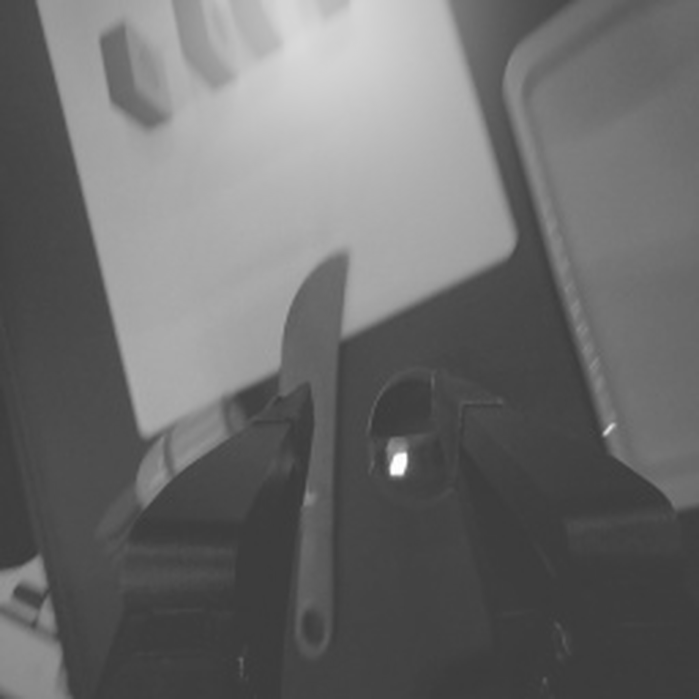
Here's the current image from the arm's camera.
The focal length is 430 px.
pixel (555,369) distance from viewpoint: 247 mm
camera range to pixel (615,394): 241 mm
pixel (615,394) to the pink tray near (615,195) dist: 85 mm
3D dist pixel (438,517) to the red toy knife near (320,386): 95 mm
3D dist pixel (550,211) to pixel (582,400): 83 mm
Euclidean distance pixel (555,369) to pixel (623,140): 103 mm
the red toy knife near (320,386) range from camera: 272 mm
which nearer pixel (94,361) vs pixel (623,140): pixel (623,140)
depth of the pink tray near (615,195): 239 mm
